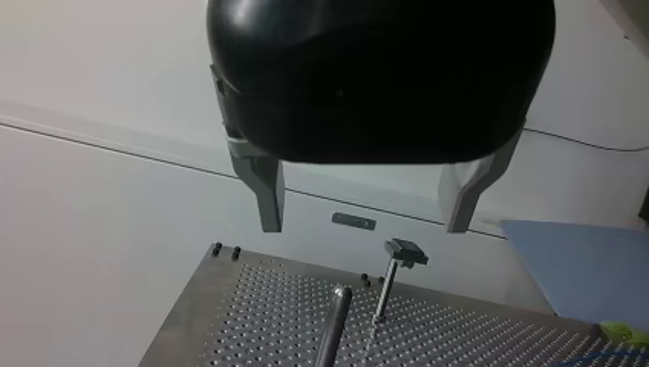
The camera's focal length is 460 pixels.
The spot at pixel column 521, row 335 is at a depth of 69 cm.
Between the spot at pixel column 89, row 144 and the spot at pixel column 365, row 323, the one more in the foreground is the spot at pixel column 365, row 323.
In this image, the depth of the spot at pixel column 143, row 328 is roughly 126 cm.
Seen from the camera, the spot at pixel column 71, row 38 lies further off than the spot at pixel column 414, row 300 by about 57 cm.
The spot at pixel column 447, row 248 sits 125 cm from the camera.
